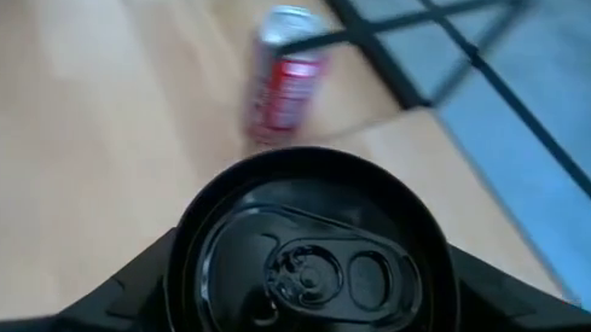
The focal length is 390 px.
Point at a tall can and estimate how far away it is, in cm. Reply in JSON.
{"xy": [285, 76], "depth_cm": 30.1}
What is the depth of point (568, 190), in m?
1.446
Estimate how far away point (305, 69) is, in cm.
30.2
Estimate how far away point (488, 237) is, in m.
0.334
